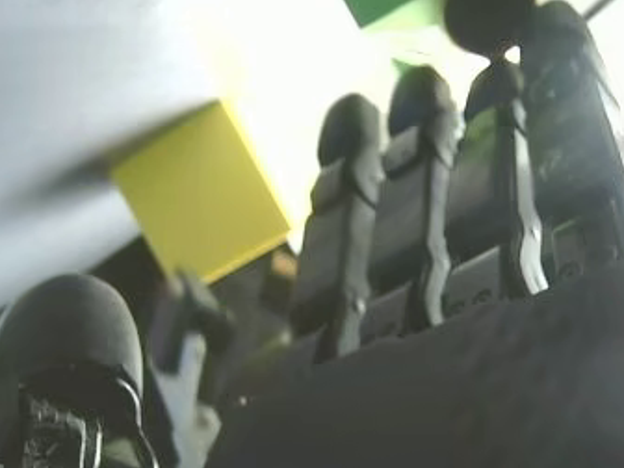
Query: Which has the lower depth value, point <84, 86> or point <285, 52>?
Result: point <84, 86>
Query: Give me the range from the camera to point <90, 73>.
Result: approx. 11.1 inches
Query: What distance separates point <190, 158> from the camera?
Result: approx. 17.8 inches
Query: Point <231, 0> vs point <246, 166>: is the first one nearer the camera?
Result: yep
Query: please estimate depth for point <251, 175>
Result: approx. 17.4 inches
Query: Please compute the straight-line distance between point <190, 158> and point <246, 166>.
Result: approx. 1.7 inches
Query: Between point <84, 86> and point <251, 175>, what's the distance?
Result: approx. 6.3 inches
